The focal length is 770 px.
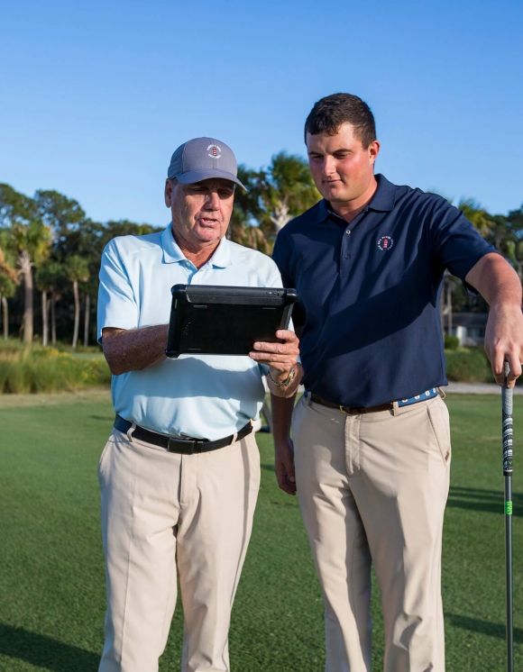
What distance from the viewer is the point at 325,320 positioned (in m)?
2.81

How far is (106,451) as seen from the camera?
2689 millimetres

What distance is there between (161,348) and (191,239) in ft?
1.55

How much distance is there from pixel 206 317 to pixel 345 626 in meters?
1.28

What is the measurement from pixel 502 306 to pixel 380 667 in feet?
6.67

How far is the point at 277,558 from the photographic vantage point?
5035 mm

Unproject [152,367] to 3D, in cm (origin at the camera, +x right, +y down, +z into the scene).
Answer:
(-37, 11, 259)

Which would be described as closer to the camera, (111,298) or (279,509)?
(111,298)

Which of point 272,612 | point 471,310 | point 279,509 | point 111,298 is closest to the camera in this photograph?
point 111,298

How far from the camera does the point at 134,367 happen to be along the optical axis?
253cm

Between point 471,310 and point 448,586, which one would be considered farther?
point 471,310

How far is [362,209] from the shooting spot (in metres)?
2.86

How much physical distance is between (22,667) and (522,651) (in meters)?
2.28

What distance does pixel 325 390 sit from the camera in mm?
2781

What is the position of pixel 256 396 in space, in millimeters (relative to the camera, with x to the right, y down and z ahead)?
(-18, 216, 2734)

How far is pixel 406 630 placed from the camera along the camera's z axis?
2.64m

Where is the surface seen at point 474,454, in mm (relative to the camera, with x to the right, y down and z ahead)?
(2639, 1467, 9523)

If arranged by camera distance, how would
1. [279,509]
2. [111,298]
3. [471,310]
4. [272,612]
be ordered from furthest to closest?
1. [471,310]
2. [279,509]
3. [272,612]
4. [111,298]

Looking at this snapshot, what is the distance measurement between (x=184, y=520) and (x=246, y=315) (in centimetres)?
80

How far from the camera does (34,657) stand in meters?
3.53

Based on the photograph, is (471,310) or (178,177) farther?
(471,310)

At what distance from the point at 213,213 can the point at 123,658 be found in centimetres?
154

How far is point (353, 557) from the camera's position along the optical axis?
9.21 feet
